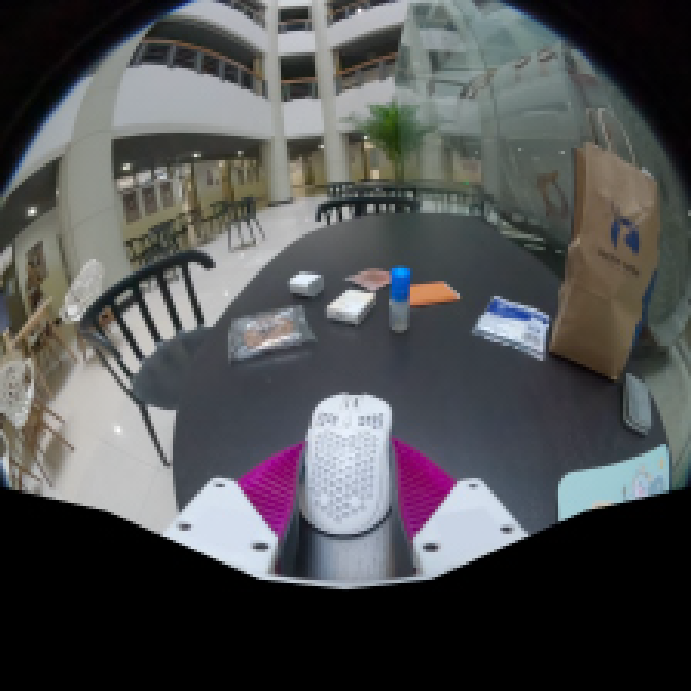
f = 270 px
**Question:** How far into the scene is the spot at pixel [448, 433], counting from the camera? A rough figure will do. Reply in plain English.
**Answer:** Around 22 centimeters.

**Question:** What's the z-distance of the spot at pixel [396, 374] from the camera? A rough figure will do. Reply in plain English.
**Answer:** Roughly 28 centimeters from the viewpoint.

**Question:** How far is the spot at pixel [541, 186] from me, looking through this camera? A rough figure will do. Reply in plain English.
**Answer:** 118 centimeters, roughly.

**Question:** Of the spot at pixel [282, 192] and the spot at pixel [245, 455], which is a longer way from the camera? Reply in plain English.
**Answer:** the spot at pixel [282, 192]

**Question:** Is the spot at pixel [501, 402] in front of the spot at pixel [532, 316], as seen from the camera? Answer yes or no.
**Answer:** Yes

